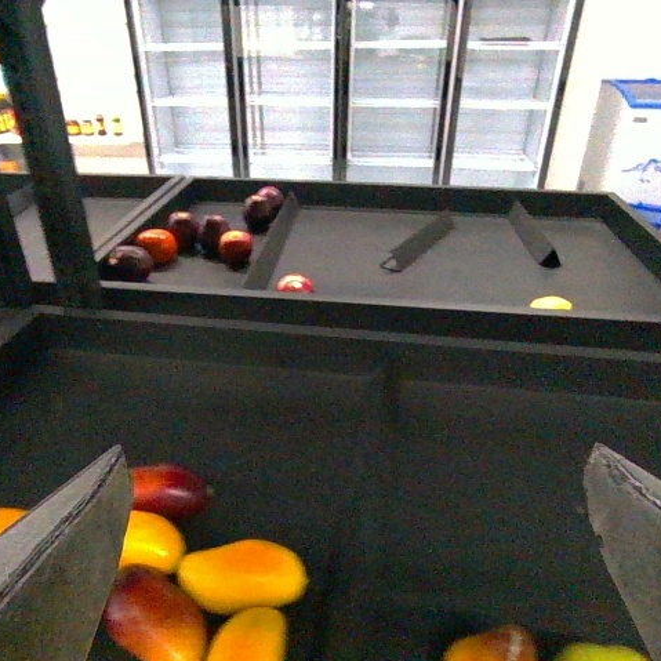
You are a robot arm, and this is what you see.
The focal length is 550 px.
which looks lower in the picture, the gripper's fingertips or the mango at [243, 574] The mango at [243, 574]
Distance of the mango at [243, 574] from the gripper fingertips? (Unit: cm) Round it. Around 44 cm
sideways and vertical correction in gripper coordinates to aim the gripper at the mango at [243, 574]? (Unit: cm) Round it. Left: 6 cm, down: 36 cm
